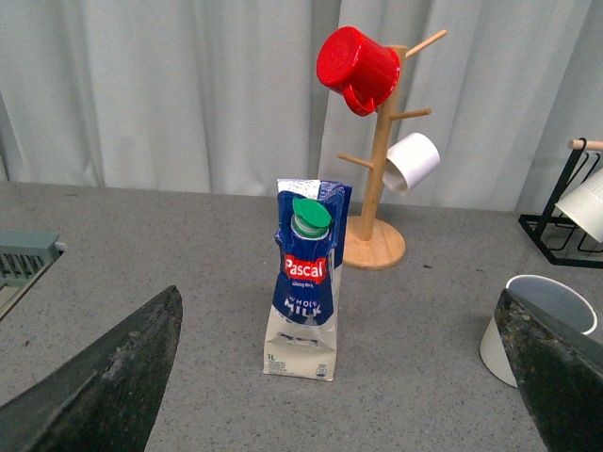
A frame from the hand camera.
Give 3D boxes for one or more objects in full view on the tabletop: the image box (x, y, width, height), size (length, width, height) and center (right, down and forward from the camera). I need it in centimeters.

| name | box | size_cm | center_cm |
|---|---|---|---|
| blue and white carton | [264, 179, 87, 201] | [7.9, 6.9, 20.3] | [0.6, 6.8, 35.3] |

